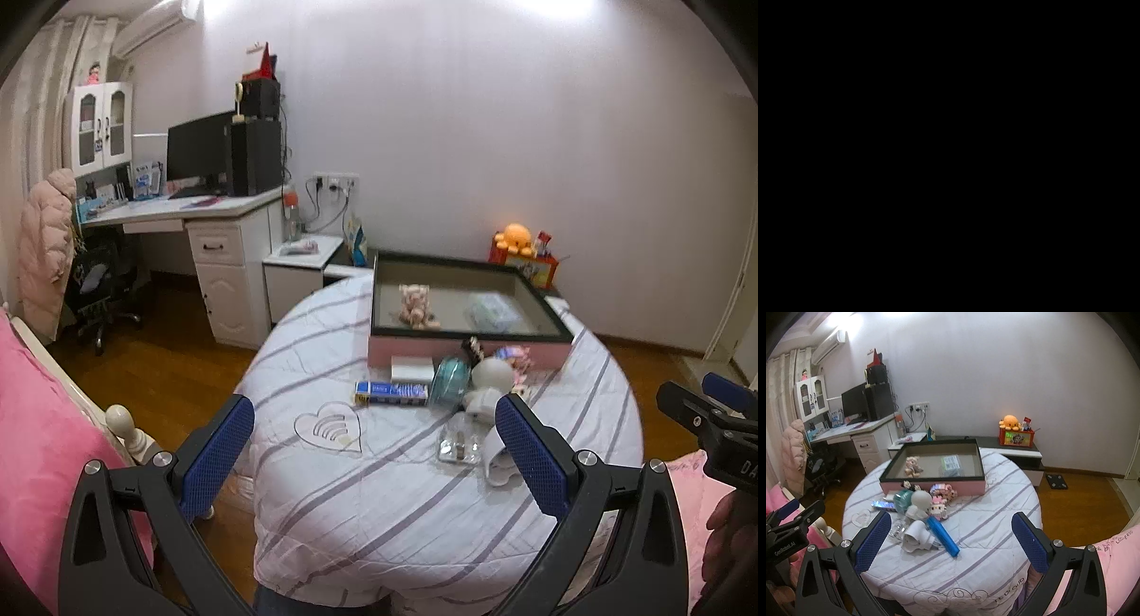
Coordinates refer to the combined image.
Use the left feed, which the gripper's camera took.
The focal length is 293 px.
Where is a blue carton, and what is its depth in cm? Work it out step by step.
Location: (391, 394)
Edges: (354, 393), (427, 393)
Apparent span = 427 − 354 = 73 px
Real span ≈ 7.8 cm
Distance from the camera = focal length × real span / apparent span = 293 × 7.8 / 73 = 31.3 cm
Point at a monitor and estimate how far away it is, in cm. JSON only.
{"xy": [199, 152], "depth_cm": 123.0}
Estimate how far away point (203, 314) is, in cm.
160.9
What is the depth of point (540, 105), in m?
1.00
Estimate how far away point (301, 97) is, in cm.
117.6
